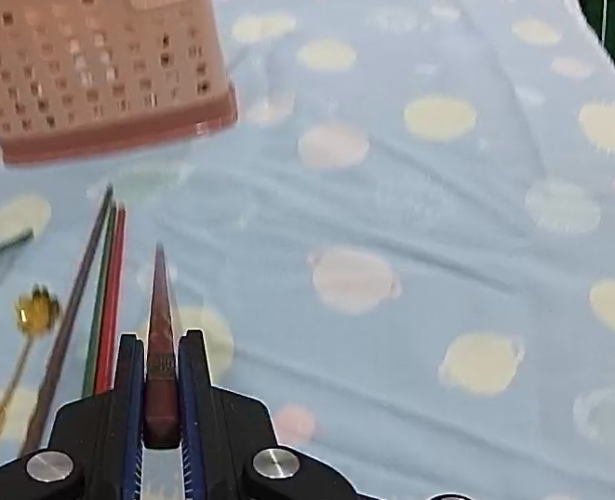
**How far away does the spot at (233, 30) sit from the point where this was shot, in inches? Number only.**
19.7

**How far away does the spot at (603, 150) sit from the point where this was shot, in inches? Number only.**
14.1

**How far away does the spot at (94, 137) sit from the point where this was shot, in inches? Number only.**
15.2

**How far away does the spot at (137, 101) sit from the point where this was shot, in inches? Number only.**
14.6

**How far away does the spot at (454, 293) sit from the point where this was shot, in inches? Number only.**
11.4

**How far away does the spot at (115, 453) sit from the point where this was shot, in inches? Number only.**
3.0

